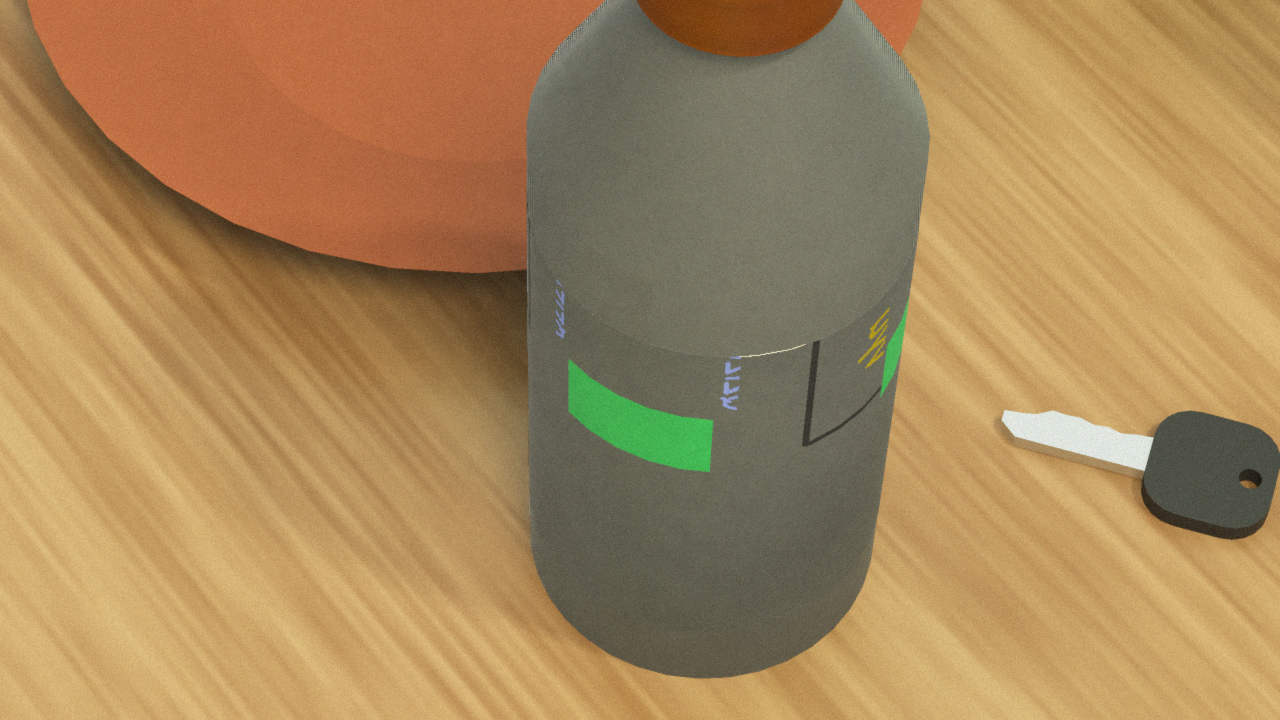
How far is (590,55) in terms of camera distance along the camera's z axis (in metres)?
0.495

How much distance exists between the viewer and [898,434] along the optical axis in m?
0.610

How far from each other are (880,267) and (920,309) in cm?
12.3

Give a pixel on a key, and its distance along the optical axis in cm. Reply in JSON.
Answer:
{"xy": [1171, 465], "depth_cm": 60.3}

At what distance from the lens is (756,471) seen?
53.1 cm

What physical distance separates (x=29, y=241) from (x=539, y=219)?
0.154 metres

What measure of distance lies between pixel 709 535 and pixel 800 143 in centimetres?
8.4

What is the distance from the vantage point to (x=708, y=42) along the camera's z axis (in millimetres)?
471

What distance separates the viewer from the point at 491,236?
0.612 m

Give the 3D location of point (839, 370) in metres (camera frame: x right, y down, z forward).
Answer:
(0.029, 0.002, 0.518)

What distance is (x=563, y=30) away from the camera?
65.6 centimetres

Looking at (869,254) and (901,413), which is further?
(901,413)

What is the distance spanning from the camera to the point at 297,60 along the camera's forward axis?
650mm

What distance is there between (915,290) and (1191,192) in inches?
2.22

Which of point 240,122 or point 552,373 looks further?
point 240,122

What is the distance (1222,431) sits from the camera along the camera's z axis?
1.994ft

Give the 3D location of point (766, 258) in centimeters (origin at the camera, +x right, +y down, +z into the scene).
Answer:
(1.8, -1.4, 49.1)

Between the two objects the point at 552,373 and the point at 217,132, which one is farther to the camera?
the point at 217,132
